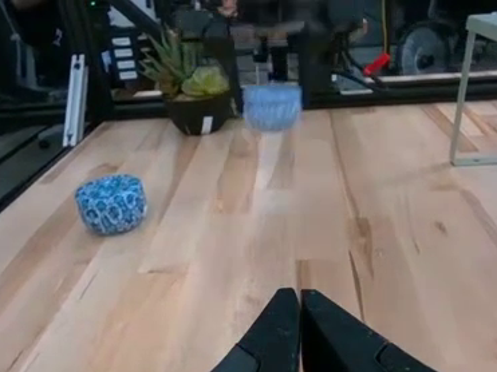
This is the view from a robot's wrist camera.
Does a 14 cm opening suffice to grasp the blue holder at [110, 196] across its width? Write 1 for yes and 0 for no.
1
